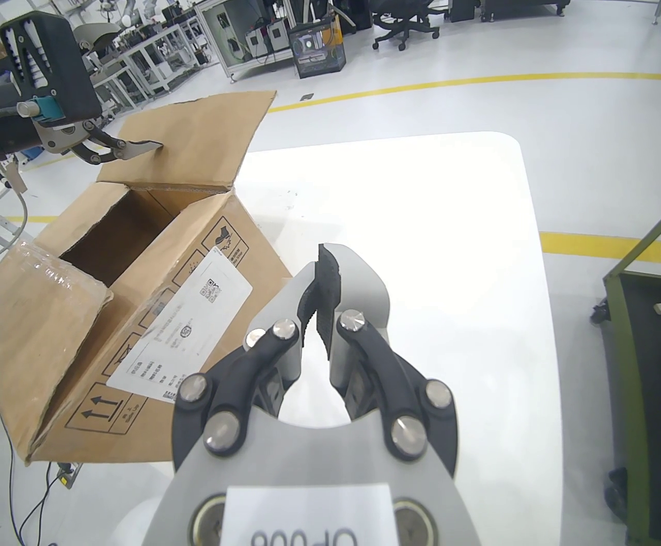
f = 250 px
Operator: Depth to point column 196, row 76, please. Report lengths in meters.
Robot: ~3.825 meters
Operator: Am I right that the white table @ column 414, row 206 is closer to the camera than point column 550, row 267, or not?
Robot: Yes
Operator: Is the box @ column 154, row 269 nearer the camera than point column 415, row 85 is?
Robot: Yes
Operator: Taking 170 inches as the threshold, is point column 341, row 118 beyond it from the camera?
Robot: No
